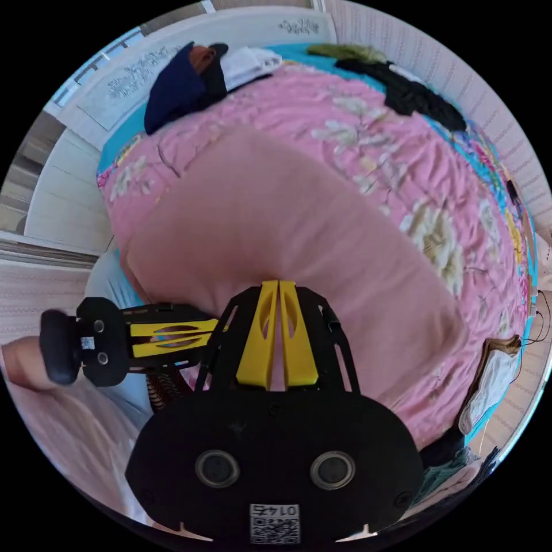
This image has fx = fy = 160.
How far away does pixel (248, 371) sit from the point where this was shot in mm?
about 61 mm
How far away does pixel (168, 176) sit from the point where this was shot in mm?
about 201 mm
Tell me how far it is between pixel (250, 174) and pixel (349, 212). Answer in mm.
about 131 mm
